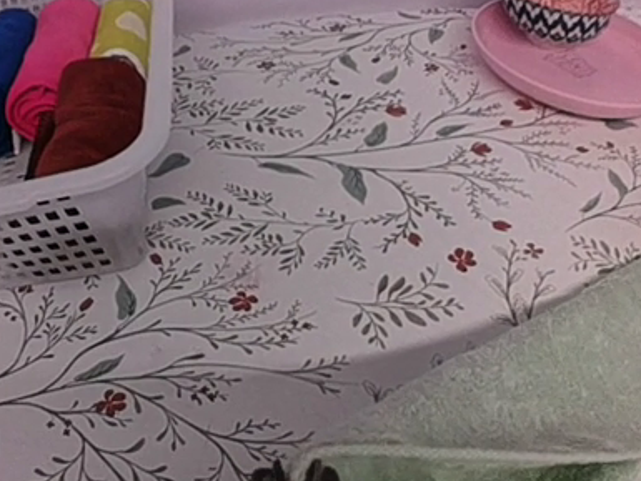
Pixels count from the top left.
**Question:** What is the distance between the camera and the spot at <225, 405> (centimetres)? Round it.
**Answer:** About 27 cm.

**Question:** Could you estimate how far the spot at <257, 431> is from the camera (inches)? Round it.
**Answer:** About 10 in.

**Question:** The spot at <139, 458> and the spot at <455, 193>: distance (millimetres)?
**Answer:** About 246 mm.

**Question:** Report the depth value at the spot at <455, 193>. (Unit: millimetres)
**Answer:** About 361 mm.

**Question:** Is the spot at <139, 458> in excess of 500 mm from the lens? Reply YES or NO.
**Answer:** NO.

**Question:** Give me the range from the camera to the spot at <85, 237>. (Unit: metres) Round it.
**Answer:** About 0.27 m.

